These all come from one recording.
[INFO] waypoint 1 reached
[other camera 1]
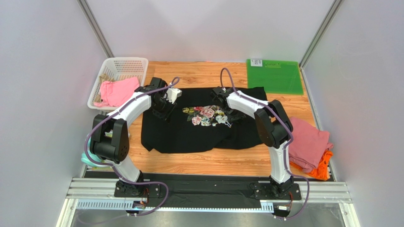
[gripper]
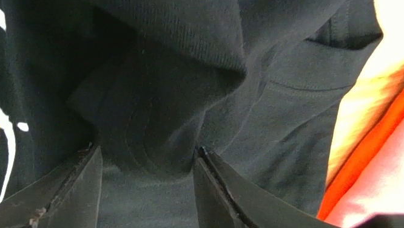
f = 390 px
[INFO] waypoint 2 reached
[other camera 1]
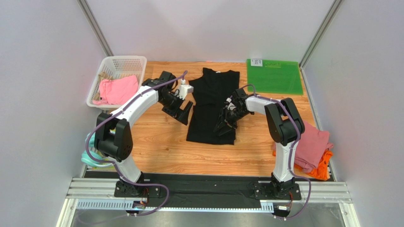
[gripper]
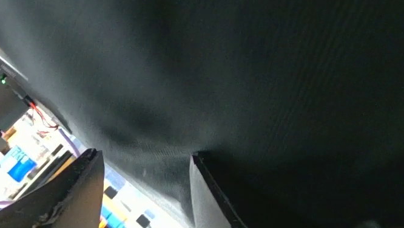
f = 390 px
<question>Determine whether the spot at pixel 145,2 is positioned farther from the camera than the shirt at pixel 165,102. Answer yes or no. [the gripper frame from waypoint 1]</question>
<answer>No.</answer>
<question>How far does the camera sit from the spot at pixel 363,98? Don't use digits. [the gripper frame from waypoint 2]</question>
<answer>Eight centimetres.</answer>
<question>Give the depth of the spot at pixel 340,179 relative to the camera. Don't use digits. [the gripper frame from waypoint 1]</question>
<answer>Thirty centimetres.</answer>
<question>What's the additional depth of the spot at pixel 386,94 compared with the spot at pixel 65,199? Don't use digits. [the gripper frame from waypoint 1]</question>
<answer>Twenty centimetres.</answer>
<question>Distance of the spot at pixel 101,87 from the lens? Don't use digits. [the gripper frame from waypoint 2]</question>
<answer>Fifteen centimetres.</answer>
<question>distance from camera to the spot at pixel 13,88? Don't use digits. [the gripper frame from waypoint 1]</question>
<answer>Twelve centimetres.</answer>
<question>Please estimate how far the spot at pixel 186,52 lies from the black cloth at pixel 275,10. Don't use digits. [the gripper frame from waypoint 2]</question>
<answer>Three centimetres.</answer>
